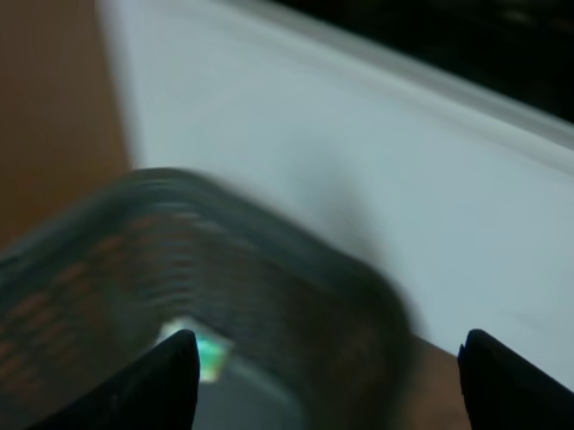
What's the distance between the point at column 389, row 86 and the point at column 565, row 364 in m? approximately 0.442 m
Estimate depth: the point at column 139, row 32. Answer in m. approximately 0.512 m
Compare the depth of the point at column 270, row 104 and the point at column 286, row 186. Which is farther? the point at column 286, row 186
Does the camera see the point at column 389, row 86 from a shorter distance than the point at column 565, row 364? yes
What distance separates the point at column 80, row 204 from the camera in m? approximately 0.359 m
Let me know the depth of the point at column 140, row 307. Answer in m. approximately 0.457 m
